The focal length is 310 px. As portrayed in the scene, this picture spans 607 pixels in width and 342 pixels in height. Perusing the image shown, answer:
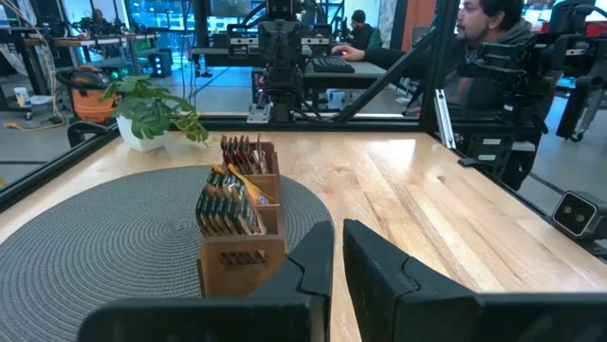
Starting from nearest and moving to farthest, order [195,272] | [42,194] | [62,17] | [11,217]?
1. [195,272]
2. [11,217]
3. [42,194]
4. [62,17]

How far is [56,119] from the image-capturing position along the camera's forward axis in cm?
308.6

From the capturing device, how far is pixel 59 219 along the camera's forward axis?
0.37 m

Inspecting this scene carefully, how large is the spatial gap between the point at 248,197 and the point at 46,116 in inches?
155.99

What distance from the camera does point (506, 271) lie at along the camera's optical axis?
31.9 cm

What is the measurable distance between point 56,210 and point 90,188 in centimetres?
5.6

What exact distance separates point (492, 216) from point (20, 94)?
13.984 ft

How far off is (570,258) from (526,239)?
0.140ft

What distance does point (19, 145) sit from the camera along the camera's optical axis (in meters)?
2.47

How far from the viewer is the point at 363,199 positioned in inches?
17.11

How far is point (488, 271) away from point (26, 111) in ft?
13.93

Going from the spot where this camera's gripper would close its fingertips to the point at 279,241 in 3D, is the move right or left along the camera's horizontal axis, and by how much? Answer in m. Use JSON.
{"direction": "left", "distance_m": 0.033}

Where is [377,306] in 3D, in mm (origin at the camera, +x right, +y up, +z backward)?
(16, -30, -70)

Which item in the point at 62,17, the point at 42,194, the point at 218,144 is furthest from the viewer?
the point at 62,17

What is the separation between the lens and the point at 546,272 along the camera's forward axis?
1.047 feet

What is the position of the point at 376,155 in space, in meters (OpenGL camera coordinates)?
(0.132, 0.036, -0.583)

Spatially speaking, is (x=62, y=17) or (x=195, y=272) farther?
(x=62, y=17)

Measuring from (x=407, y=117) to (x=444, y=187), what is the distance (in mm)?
343

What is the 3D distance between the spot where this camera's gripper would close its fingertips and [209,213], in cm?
17.6

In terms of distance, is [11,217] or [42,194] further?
[42,194]

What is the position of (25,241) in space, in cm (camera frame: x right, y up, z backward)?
(-30.6, -7.3, -33.0)

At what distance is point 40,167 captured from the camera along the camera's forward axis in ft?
1.50

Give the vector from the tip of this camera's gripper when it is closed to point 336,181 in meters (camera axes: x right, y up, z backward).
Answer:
(0.037, 0.007, -0.372)

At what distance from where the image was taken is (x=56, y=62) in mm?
3216

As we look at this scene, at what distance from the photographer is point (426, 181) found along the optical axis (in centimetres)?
48.9

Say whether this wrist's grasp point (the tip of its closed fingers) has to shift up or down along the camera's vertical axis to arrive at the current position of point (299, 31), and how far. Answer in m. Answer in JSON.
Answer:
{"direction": "up", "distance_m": 0.267}
